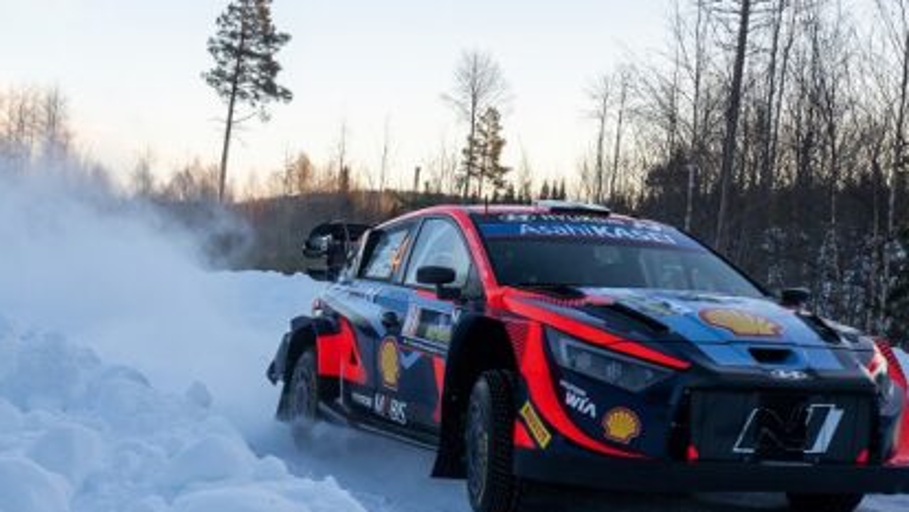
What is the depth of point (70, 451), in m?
4.613
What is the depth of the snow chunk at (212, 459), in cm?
459.0
